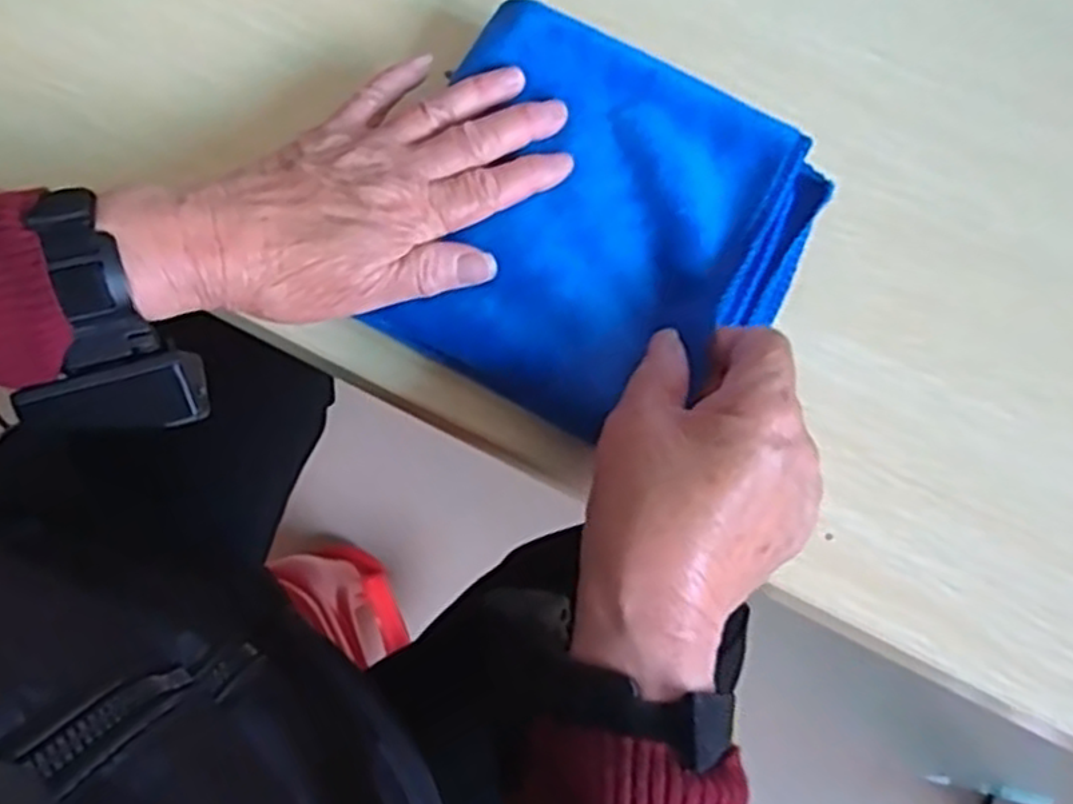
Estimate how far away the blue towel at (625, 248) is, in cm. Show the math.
Edges: (450, 77), (803, 252)
Physical size ≈ 16.8 cm
Size in the image = √((803 - 450)² + (252 - 77)²) = 394 px
Focal length ≈ 890 px
Distance = focal length × physical size / size in the image = 890 × 16.8 / 394 = 37.9 cm
